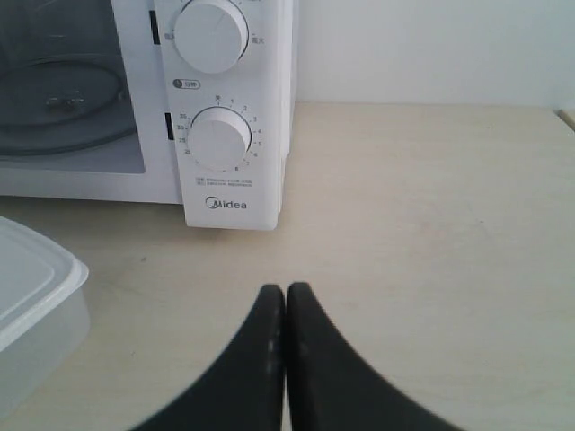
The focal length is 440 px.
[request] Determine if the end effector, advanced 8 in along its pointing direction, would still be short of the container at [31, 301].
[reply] no
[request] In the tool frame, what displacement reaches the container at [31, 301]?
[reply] 15.2 cm left, then 8.3 cm down, then 13.2 cm forward
